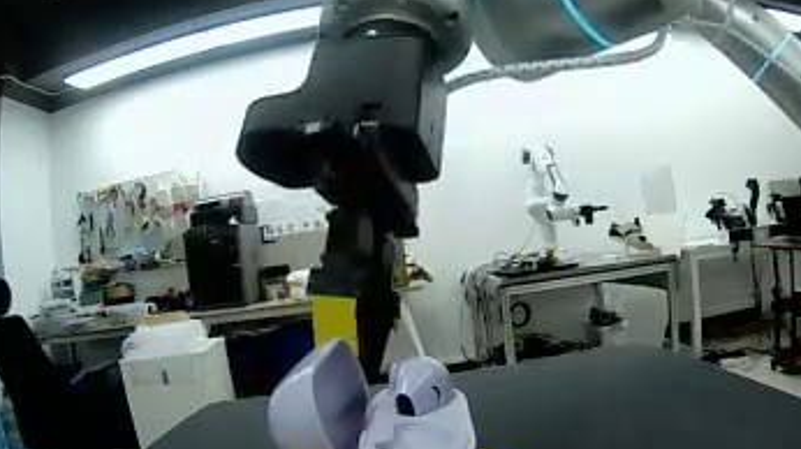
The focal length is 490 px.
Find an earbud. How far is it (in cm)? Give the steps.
Pixel: (422, 389)
Edges: (391, 395), (449, 376)
Size in the image = √((449 - 391)² + (395 - 376)²) = 61 px
True size ≈ 1.5 cm
Depth = focal length × true size / size in the image = 490 × 1.5 / 61 = 12.0 cm
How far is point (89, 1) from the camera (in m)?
2.488
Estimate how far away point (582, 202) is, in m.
3.089
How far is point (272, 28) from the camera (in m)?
2.690
